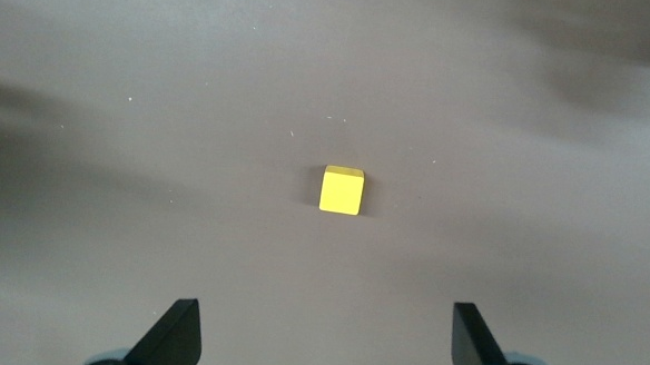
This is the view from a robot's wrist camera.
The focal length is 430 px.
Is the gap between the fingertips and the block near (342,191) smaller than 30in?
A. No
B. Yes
B
